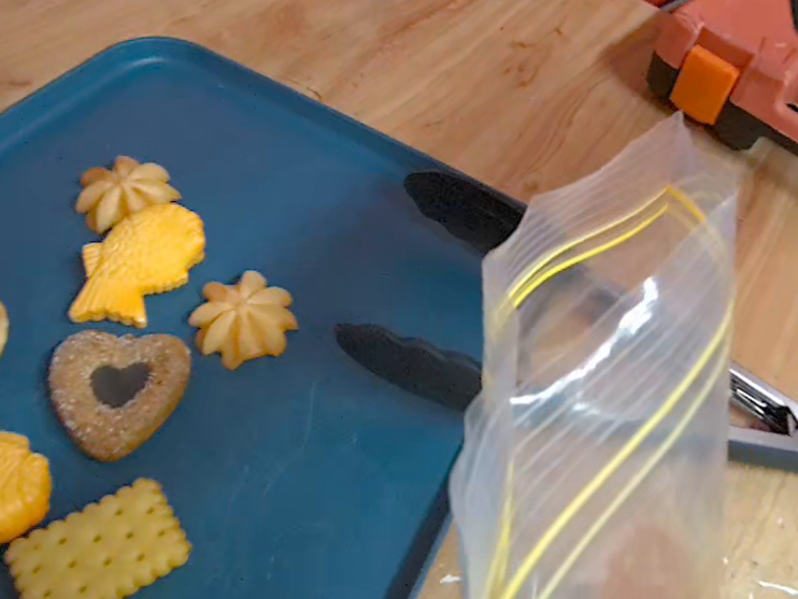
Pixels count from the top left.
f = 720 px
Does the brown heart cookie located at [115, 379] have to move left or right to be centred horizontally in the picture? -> right
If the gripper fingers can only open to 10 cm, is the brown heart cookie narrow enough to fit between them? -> Yes.
